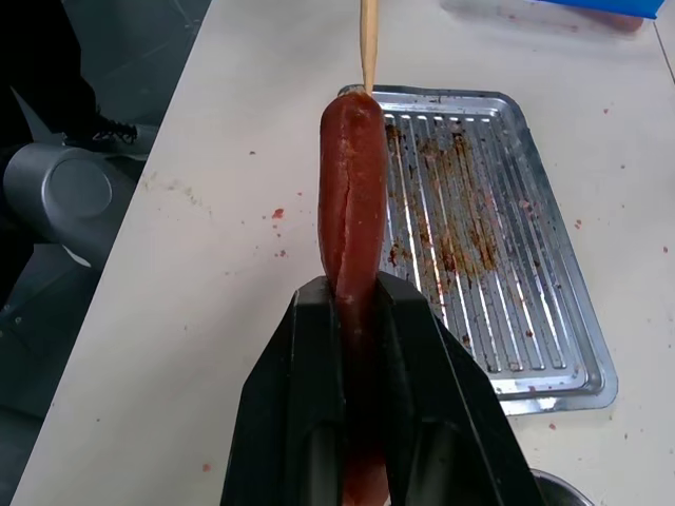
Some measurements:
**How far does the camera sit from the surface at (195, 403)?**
0.202 m.

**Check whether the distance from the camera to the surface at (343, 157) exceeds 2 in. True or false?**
True.

